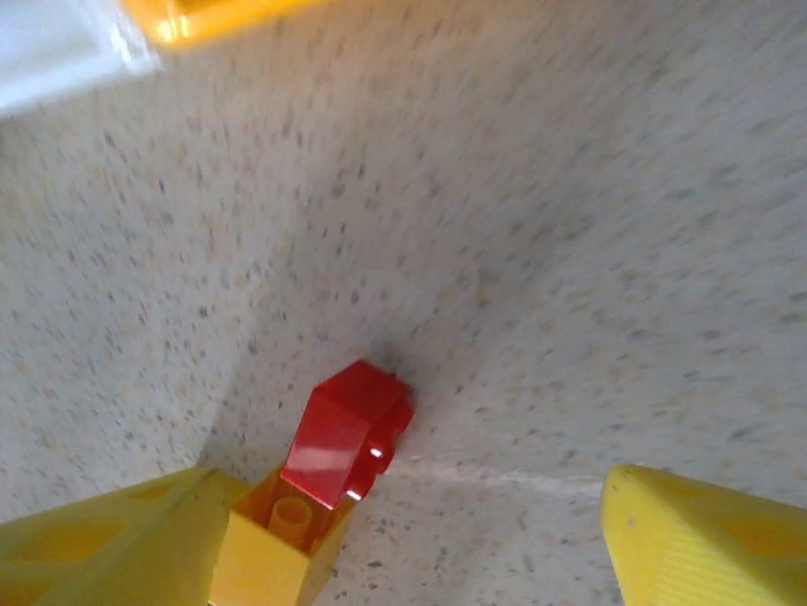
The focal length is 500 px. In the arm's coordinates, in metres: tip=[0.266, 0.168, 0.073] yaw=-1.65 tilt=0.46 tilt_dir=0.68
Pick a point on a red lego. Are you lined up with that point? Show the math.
Red lego: pixel (354, 417)
Where the gripper would land: (478, 394)
Offset right in the picture ≈ -0.028 m
Offset up in the picture ≈ 0.001 m
Picture right, in the arm's axes = (cos(yaw), sin(yaw)) = (cos(-1.65), sin(-1.65)) = (-0.079, -0.997)
Picture up, in the arm's axes = (-sin(yaw), cos(yaw)) = (0.997, -0.079)
Move = offset right × picture right + offset up × picture up = -0.028 × (-0.079, -0.997) + 0.001 × (0.997, -0.079) = (0.003, 0.028) m
New position = tip + move = (0.266, 0.168) + (0.003, 0.028) = (0.269, 0.196) m
Length of the move = √(0.003² + 0.028²) = 0.028 m
Lined up (within 0.02 m)? 0.028 ≥ 0.02, so no
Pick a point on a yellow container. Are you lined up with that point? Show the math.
Yellow container: pixel (174, 24)
Where the gripper would land: (478, 394)
Offset right in the picture ≈ -0.071 m
Offset up in the picture ≈ 0.104 m
Picture right, in the arm's axes = (cos(yaw), sin(yaw)) = (cos(-1.65), sin(-1.65)) = (-0.079, -0.997)
Picture up, in the arm's axes = (-sin(yaw), cos(yaw)) = (0.997, -0.079)
Move = offset right × picture right + offset up × picture up = -0.071 × (-0.079, -0.997) + 0.104 × (0.997, -0.079) = (0.109, 0.063) m
New position = tip + move = (0.266, 0.168) + (0.109, 0.063) = (0.375, 0.231) m
Length of the move = √(0.109² + 0.063²) = 0.126 m
Lined up (within 0.02 m)? 0.126 ≥ 0.02, so no
